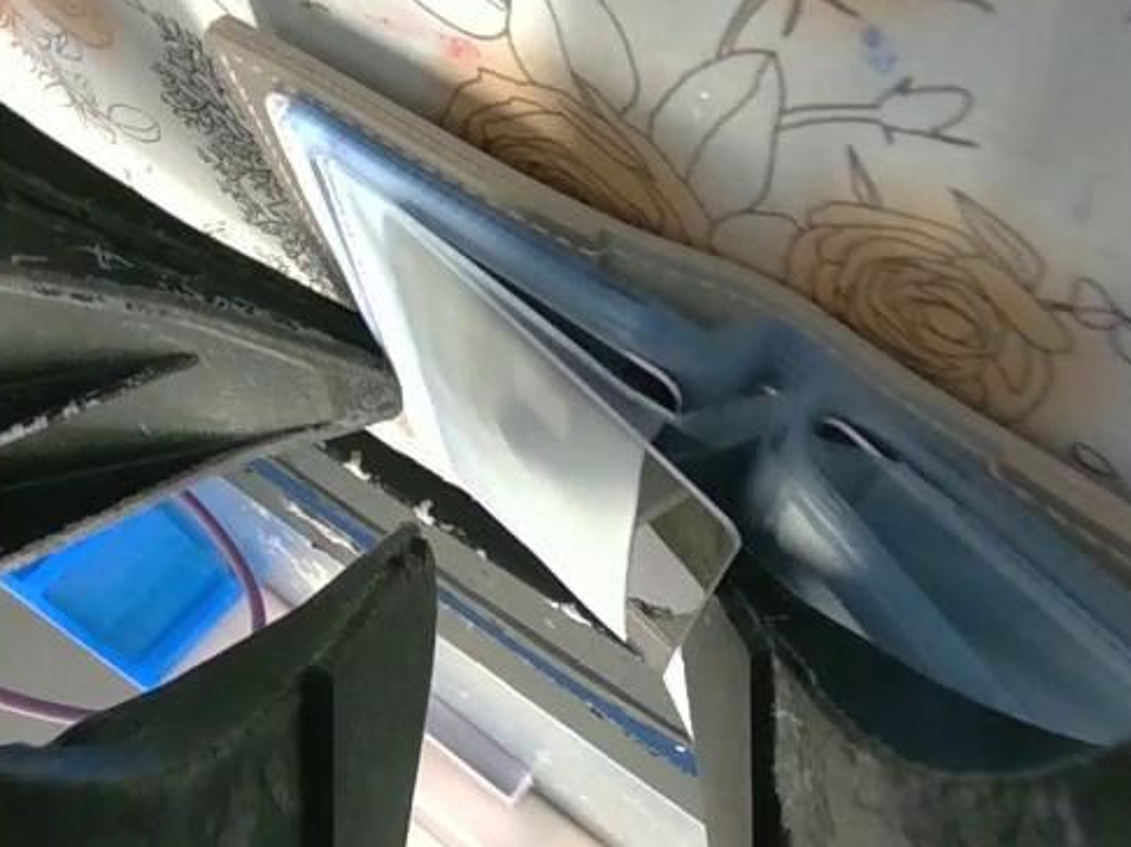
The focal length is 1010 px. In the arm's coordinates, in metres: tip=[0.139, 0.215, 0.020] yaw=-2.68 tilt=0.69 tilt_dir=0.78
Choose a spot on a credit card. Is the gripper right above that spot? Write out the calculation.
Credit card: at (508, 382)
Where the gripper would land: (562, 532)
Error right in the picture ≈ -0.011 m
Error up in the picture ≈ 0.027 m
Picture right, in the arm's axes = (cos(yaw), sin(yaw)) = (cos(-2.68), sin(-2.68)) = (-0.895, -0.445)
Picture up, in the arm's axes = (-sin(yaw), cos(yaw)) = (0.445, -0.895)
Move = error right · picture right + error up · picture up = -0.011 · (-0.895, -0.445) + 0.027 · (0.445, -0.895) = (0.022, -0.019) m
Goal = tip + move = (0.139, 0.215) + (0.022, -0.019) = (0.161, 0.196) m
Length of the move = √(0.022² + (-0.019)²) = 0.029 m
Lined up (within 0.02 m)? 0.029 ≥ 0.02, so no
